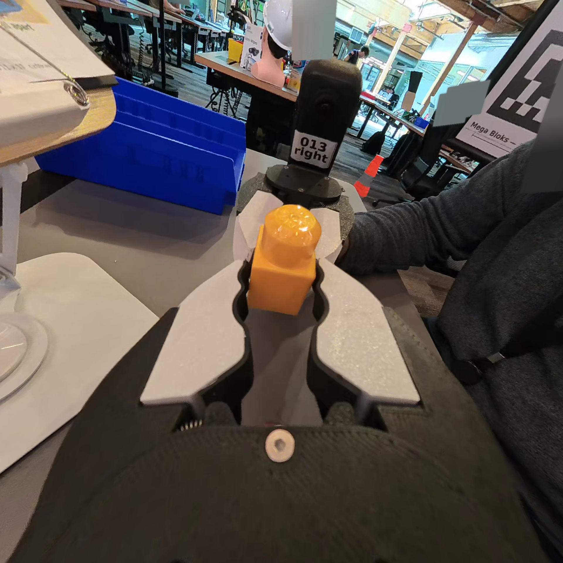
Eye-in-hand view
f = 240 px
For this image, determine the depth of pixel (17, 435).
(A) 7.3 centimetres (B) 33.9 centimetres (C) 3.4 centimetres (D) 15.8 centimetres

(D) 15.8 centimetres

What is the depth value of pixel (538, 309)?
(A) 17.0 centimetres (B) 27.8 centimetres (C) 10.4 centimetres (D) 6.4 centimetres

(B) 27.8 centimetres

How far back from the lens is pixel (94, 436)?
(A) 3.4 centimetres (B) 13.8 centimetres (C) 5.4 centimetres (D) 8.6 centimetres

(C) 5.4 centimetres

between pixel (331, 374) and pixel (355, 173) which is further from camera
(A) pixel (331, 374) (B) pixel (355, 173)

(B) pixel (355, 173)

